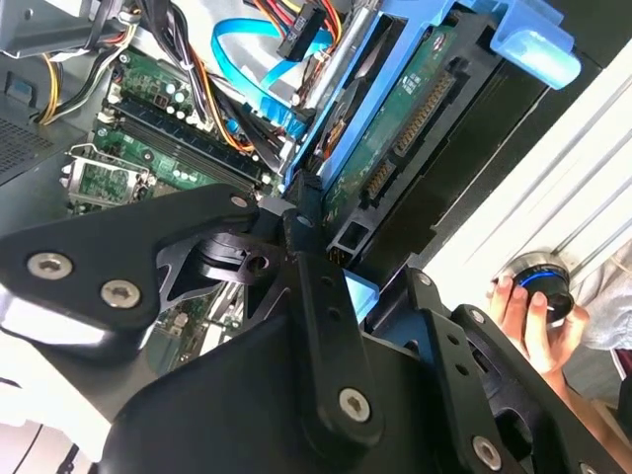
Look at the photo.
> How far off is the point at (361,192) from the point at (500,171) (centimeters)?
About 11.8 centimeters.
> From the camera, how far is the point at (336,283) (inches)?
Roughly 3.6 inches from the viewpoint.
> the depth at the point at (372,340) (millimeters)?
About 88 millimeters.
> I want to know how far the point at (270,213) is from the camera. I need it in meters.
It's roughly 0.118 meters from the lens.
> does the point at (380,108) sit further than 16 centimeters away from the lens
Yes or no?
no
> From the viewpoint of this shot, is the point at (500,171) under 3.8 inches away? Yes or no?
no
